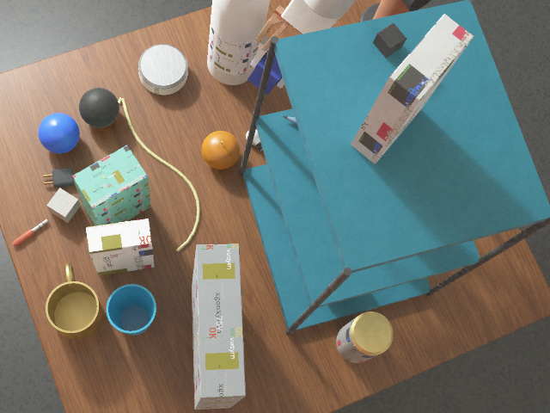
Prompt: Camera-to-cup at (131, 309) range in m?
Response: 1.31 m from the camera.

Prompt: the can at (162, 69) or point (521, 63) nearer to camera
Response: It's the can at (162, 69).

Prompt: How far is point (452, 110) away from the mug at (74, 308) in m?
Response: Approximately 0.69 m.

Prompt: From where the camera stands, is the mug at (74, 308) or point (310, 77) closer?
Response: Point (310, 77).

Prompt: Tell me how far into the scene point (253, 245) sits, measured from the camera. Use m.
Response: 1.37 m.

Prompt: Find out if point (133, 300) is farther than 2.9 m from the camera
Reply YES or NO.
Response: NO

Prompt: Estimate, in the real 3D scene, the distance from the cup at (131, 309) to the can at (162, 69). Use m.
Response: They're about 0.41 m apart.

